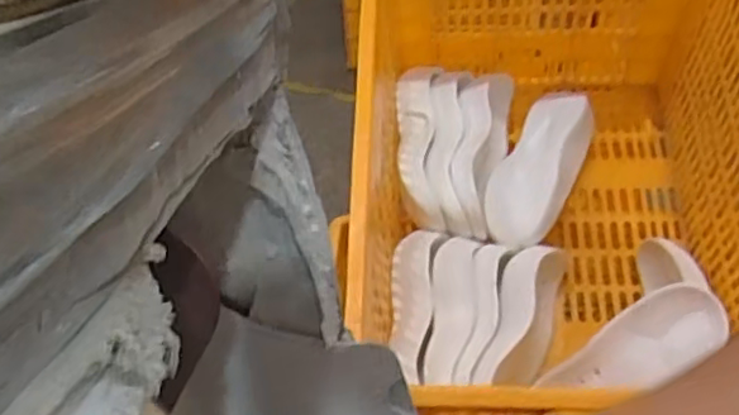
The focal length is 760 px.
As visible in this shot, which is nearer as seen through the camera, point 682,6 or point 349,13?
point 682,6

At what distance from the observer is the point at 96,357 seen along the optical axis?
0.238 m

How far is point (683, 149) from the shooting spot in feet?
3.850

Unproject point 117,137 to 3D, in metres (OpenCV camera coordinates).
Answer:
(-0.084, -0.023, 0.253)

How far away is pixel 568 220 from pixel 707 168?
0.727 ft

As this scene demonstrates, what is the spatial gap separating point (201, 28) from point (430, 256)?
772 mm

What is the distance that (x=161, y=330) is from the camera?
26.8 cm

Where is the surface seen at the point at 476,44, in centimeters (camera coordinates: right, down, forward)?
(17.3, -26.3, 123.1)

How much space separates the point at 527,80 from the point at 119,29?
1.094 m

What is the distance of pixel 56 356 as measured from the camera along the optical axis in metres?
0.225

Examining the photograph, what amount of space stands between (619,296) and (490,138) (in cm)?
30.2

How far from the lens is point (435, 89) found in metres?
1.212

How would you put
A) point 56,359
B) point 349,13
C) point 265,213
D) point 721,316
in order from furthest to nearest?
1. point 349,13
2. point 721,316
3. point 265,213
4. point 56,359

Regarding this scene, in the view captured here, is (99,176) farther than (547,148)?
No

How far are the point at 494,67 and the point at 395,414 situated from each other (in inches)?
31.42

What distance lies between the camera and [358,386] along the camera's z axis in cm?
58.6

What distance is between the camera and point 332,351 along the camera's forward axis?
1.877 ft

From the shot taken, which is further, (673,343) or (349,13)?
(349,13)

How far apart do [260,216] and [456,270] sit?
0.554m

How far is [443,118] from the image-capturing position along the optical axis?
1.177 m

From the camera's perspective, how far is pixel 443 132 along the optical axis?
1161 millimetres

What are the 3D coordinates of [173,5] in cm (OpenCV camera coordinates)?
(-7.4, -7.7, 29.0)

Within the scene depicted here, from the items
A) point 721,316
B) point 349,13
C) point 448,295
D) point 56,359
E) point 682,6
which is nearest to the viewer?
point 56,359
